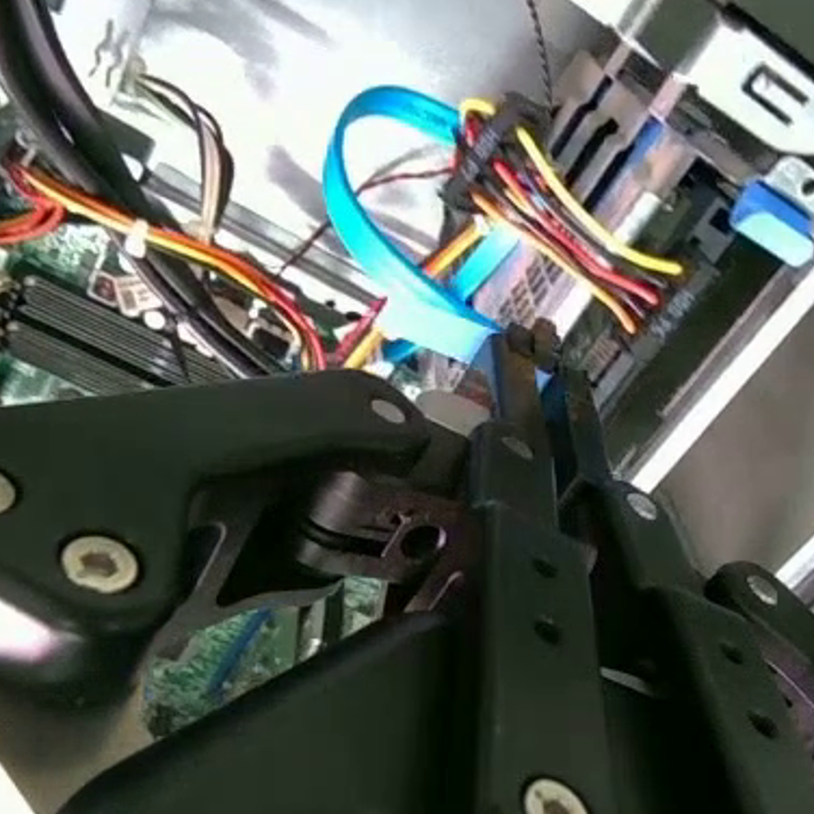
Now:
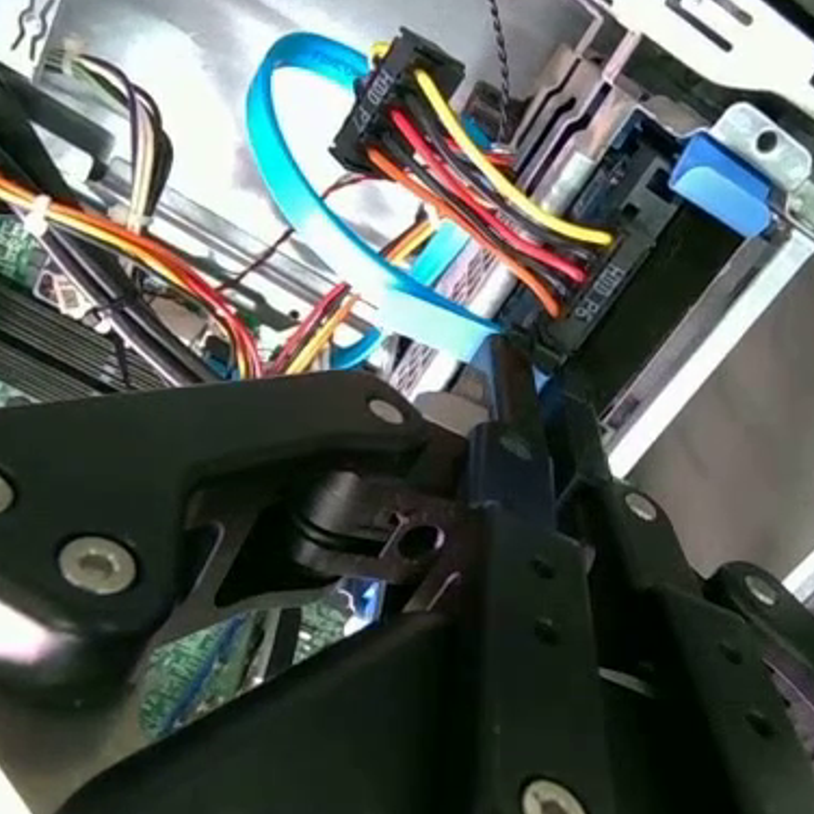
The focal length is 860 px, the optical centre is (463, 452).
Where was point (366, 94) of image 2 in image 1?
[473, 148]
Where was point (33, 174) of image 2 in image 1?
[126, 199]
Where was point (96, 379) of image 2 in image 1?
[148, 372]
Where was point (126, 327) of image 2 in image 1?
[202, 330]
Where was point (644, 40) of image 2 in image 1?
[691, 85]
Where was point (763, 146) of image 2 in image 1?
[806, 190]
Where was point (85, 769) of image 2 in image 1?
on the gripper
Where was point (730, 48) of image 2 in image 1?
[790, 122]
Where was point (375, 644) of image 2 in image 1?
on the gripper
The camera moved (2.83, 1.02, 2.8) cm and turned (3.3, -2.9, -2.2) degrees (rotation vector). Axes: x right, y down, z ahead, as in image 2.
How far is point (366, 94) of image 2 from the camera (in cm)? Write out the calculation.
Same point in image 1: (473, 148)
Lens distortion: small
Without the rotation = (473, 148) rotated by (-3.3, 2.9, 2.2) degrees = (527, 203)
Shift in x = 527 - 366 = 161 px
Pixels from centre = 527 - 463 = 64 px
Depth = (focal length × move right - pixels from centre × move ahead) / shift = (860 × 2.83 - 64 × 2.8) / 161 = (2433.8 - 179.2) / 161 = 2254.6 / 161 = 14.0 cm
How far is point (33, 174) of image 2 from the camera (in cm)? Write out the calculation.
Same point in image 1: (126, 199)
Lens distortion: small
Without the rotation = (126, 199) rotated by (-3.3, 2.9, 2.2) degrees = (189, 245)
Shift in x = 189 - 33 = 156 px
Pixels from centre = 189 - 463 = -274 px
Depth = (focal length × move right - pixels from centre × move ahead) / shift = (860 × 2.83 - (-274) × 2.8) / 156 = (2433.8 - (-767.2)) / 156 = 3201 / 156 = 20.5 cm
